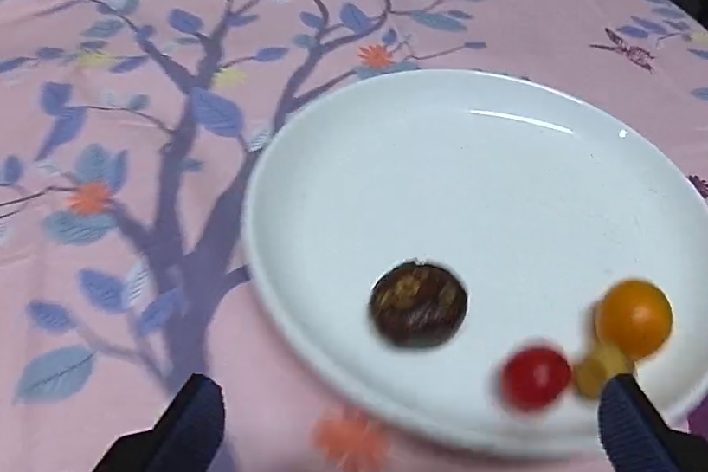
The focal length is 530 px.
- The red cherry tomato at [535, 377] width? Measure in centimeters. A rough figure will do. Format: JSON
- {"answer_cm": 3}
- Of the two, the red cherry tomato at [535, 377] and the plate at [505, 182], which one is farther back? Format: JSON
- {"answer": "plate"}
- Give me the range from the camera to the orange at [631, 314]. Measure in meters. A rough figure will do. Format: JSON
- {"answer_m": 0.22}
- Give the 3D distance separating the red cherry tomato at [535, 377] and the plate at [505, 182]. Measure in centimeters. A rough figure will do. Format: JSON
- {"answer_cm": 15}
